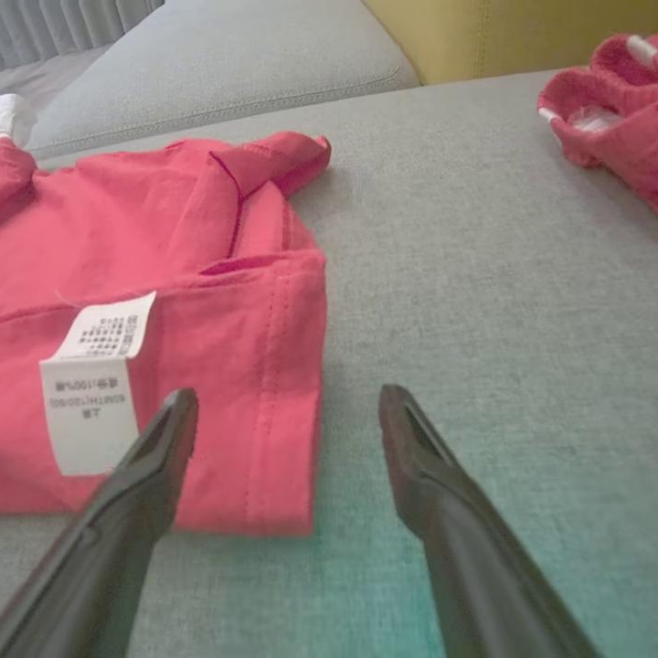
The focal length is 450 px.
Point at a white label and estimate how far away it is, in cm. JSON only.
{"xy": [93, 394], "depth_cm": 12.5}
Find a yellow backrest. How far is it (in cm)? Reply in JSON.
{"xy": [565, 28], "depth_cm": 43.1}
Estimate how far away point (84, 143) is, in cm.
57.0
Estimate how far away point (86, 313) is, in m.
0.144
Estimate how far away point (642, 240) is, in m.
0.179
